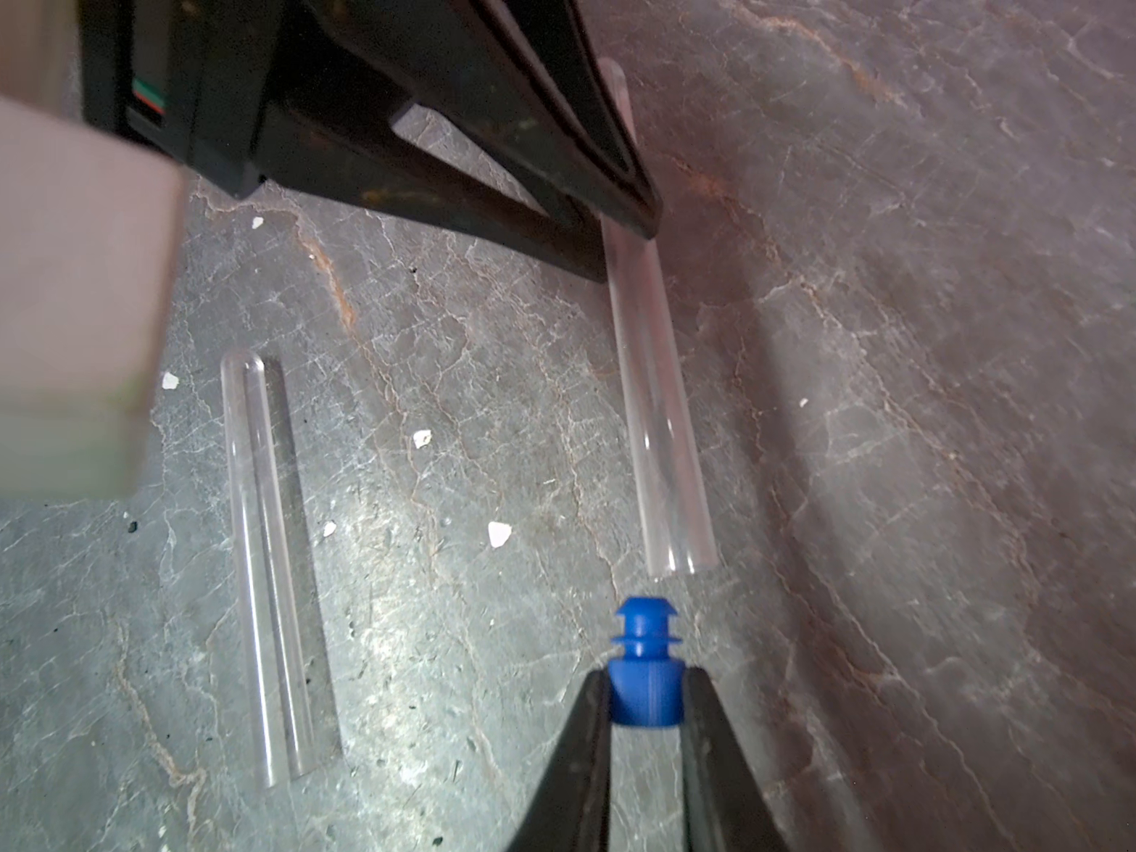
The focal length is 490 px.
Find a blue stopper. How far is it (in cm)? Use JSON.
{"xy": [644, 675], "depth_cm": 8.7}
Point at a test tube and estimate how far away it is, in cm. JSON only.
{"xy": [282, 720], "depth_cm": 15.9}
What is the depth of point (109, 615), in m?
0.174
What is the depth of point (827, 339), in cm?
19.6
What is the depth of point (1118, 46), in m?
0.243
